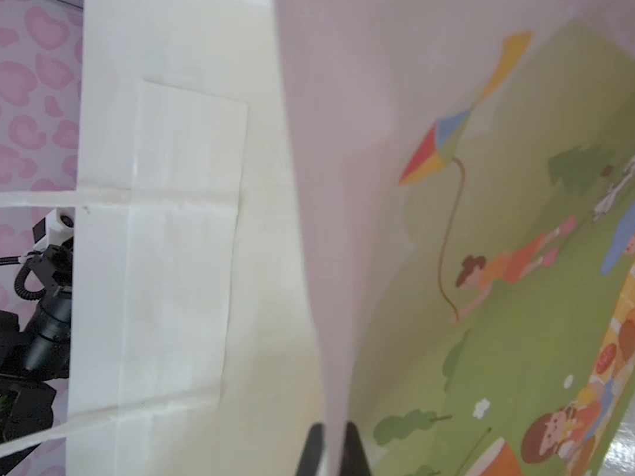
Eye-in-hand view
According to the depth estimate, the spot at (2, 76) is 70.5 centimetres from the camera.
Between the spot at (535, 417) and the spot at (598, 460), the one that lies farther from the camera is the spot at (598, 460).
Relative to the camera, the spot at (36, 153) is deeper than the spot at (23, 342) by 28.8 centimetres.
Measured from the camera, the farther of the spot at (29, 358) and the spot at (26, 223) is the spot at (26, 223).
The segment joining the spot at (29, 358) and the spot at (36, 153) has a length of 44.8 centimetres.
